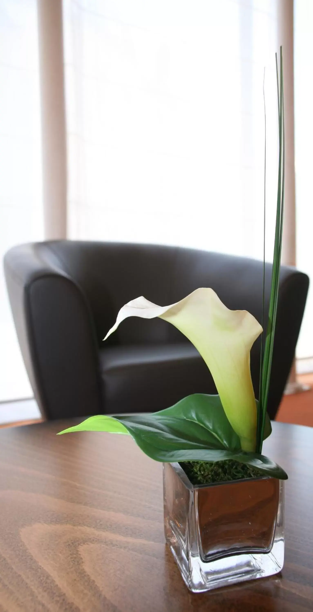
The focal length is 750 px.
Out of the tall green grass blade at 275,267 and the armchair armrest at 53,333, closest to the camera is the tall green grass blade.
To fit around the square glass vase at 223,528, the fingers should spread 9.9 centimeters.
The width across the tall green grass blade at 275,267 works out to 0.6 centimeters.
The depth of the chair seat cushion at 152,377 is 178.0 centimeters.
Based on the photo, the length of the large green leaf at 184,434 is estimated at 20.2 centimeters.
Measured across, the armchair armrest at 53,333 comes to 17.6 centimeters.
